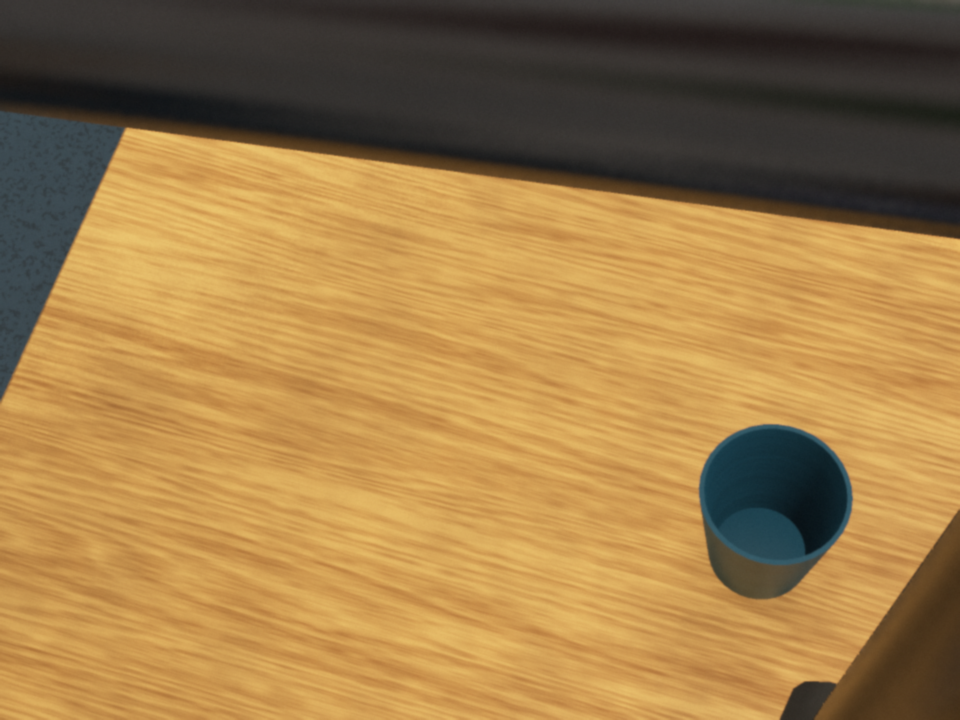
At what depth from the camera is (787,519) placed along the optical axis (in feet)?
4.178

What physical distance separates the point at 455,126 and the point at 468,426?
74.1 centimetres

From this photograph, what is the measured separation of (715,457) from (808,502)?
80 millimetres

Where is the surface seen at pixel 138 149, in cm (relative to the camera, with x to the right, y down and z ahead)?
(-23.0, -14.2, 140.5)

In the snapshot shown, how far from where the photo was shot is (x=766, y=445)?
1.221 meters

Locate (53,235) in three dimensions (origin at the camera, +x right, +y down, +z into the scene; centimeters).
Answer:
(-44.2, -12.9, 216.5)

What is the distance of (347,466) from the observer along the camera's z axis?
51.06 inches

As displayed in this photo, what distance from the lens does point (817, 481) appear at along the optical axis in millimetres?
1225

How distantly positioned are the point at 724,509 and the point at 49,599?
0.411 meters

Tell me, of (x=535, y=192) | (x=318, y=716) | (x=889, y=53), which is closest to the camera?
(x=889, y=53)

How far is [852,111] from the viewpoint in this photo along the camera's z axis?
513 mm

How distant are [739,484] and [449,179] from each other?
0.298 m

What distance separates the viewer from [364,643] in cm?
124.4

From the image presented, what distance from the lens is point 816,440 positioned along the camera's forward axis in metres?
1.203

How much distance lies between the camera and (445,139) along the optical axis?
581 mm

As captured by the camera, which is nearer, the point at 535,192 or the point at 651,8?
the point at 651,8

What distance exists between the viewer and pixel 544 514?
1.281 metres

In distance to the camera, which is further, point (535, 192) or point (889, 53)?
point (535, 192)

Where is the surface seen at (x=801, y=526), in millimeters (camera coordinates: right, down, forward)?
(195, 101, 1265)

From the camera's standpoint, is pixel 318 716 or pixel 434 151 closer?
pixel 434 151

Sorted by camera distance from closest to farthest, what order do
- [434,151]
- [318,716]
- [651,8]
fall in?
[651,8] < [434,151] < [318,716]

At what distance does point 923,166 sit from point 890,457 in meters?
0.809

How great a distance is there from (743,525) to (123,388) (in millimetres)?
398
